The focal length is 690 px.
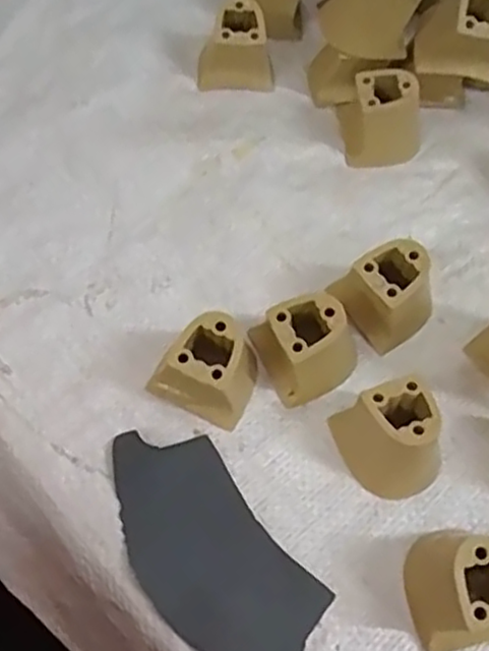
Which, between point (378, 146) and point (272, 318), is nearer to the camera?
point (272, 318)

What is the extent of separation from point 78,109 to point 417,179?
7.60 inches

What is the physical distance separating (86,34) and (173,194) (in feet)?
0.428

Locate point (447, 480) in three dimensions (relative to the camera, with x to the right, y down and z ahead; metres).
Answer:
(0.090, 0.069, 0.306)

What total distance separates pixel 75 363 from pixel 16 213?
0.296ft

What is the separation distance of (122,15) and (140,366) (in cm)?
23.8

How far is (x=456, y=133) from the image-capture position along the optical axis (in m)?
0.406

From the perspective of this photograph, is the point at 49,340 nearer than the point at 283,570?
No

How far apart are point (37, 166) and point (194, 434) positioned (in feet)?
0.563

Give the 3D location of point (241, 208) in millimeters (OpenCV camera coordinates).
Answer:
(-2, -62, 364)

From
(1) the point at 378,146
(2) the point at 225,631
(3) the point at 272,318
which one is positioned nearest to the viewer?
(2) the point at 225,631

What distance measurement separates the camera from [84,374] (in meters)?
0.315

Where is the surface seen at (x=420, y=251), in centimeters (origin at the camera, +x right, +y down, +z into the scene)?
(8.0, -3.4, 31.8)

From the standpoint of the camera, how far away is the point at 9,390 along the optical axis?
0.308m

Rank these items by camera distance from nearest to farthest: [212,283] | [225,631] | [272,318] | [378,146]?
[225,631] → [272,318] → [212,283] → [378,146]

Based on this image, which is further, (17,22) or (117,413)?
(17,22)

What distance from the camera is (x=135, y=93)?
0.398 m

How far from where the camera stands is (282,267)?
1.157 ft

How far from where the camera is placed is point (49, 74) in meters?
0.399

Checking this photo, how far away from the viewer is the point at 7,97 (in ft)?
1.270

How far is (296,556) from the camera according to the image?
11.19 inches

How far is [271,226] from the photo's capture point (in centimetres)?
36.2

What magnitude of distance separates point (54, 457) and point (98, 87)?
219 millimetres
